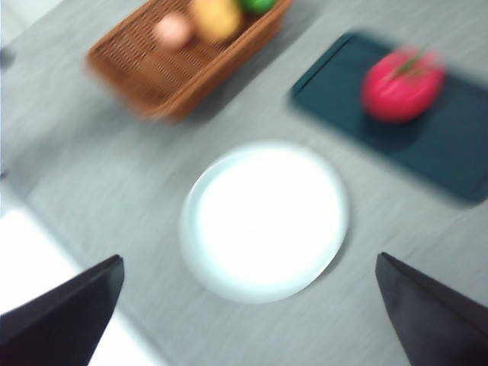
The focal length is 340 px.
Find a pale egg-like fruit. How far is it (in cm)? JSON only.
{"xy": [173, 32], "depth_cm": 51.9}
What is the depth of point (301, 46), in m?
0.508
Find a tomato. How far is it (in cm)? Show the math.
Location: (402, 85)
Opposite edges: (382, 58), (422, 111)
Size in pixels = sqrt((422 - 382)**2 + (111 - 58)**2) = 66 px
Actual size ~ 7.4 cm
Distance = focal length * actual size / size in pixels = 340 * 7.4 / 66 = 38.1 cm
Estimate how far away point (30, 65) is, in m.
0.617
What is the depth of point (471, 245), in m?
0.350
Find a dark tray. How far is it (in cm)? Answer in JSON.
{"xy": [443, 145], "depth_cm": 39.8}
